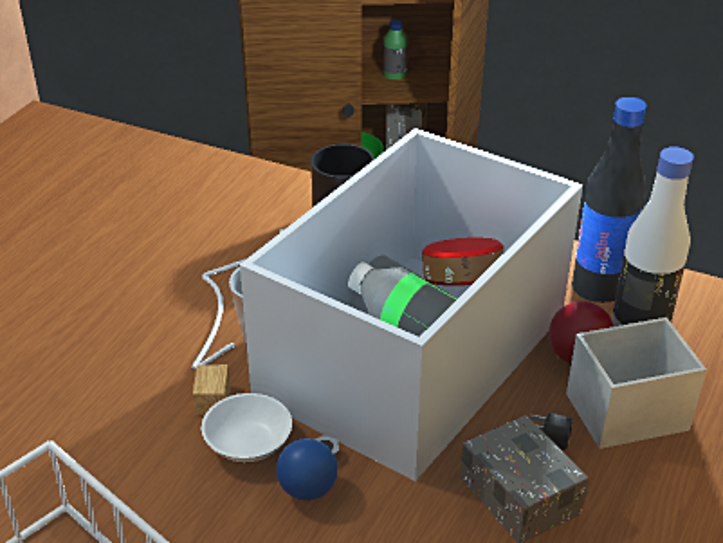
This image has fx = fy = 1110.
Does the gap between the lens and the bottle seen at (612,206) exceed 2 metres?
no
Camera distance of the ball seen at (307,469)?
0.984 metres
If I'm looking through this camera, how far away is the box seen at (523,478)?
0.976 metres
